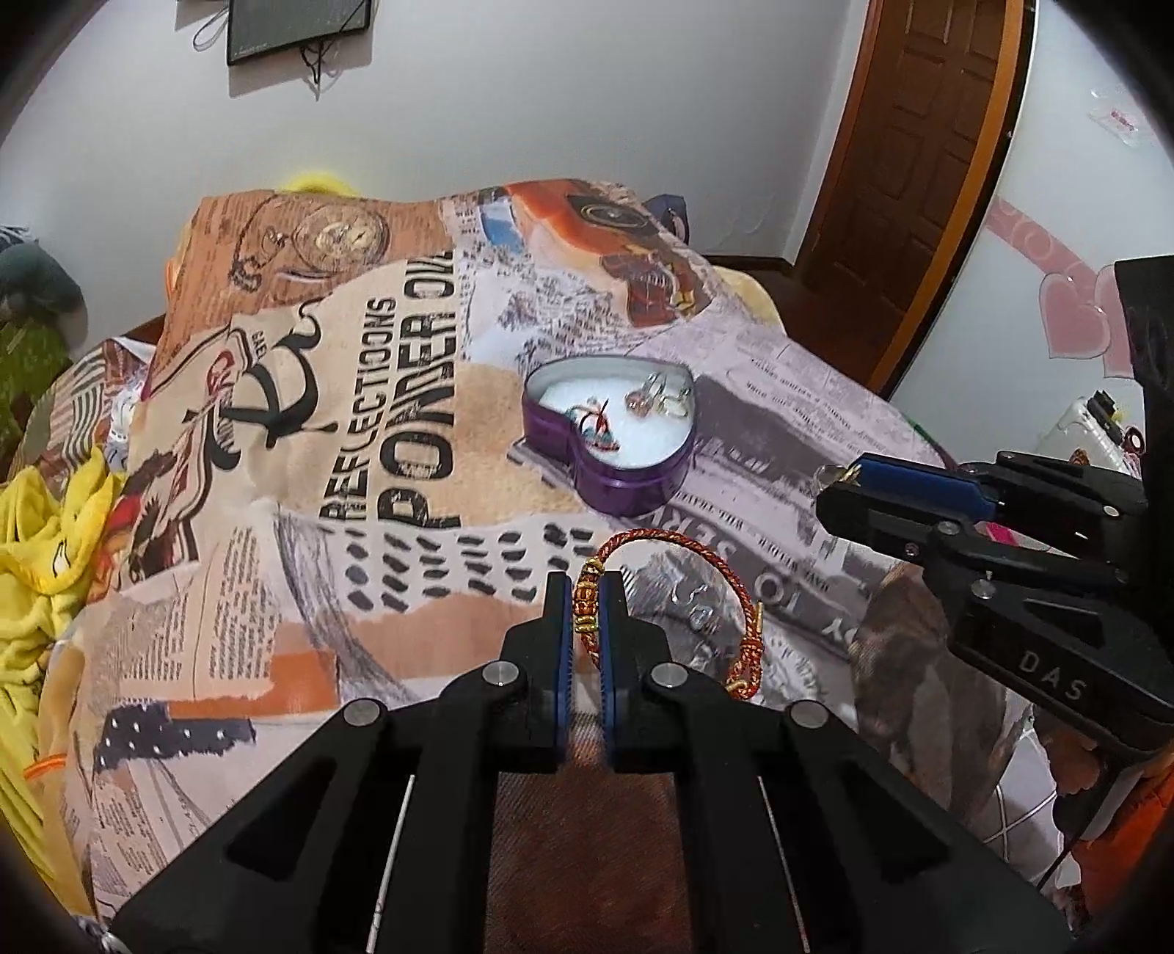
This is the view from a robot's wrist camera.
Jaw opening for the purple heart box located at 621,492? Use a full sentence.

Width-wise, the purple heart box located at 621,492 comes in at 9.4 centimetres.

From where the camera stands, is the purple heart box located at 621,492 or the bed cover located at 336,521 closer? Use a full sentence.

Between the bed cover located at 336,521 and the purple heart box located at 621,492, the nearer to the camera turns out to be the bed cover.

